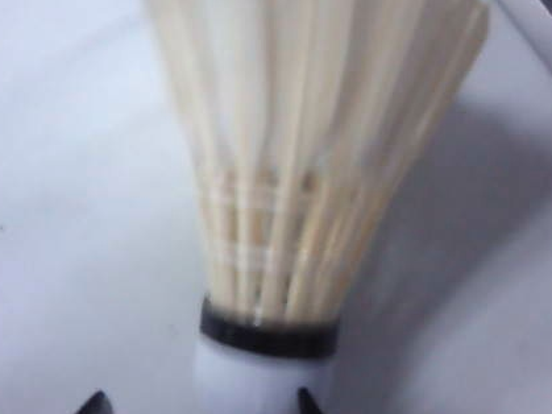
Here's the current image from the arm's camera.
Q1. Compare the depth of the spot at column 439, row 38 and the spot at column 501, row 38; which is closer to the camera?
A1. The spot at column 439, row 38

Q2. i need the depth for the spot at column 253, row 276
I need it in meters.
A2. 0.106 m

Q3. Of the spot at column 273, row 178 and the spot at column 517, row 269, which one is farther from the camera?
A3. The spot at column 517, row 269

